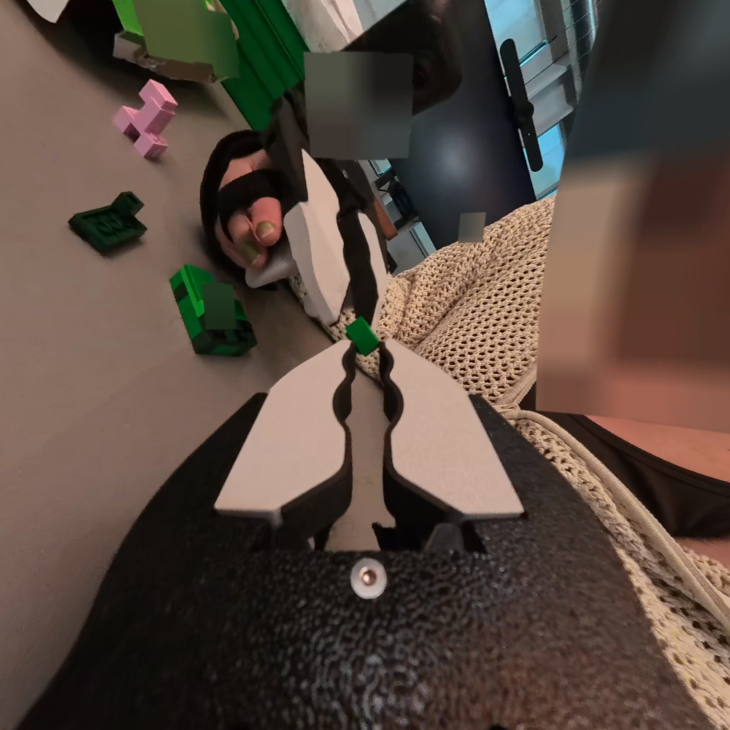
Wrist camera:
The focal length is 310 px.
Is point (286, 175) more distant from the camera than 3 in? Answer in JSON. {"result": true}
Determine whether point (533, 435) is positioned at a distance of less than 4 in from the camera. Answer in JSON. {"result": false}
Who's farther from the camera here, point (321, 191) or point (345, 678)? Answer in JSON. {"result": "point (321, 191)"}
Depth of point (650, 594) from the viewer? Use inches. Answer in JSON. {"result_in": 7}
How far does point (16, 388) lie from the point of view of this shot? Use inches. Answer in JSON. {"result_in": 4}
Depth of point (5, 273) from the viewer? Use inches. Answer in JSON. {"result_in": 4}
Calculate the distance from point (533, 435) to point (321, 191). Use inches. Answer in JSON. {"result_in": 9}
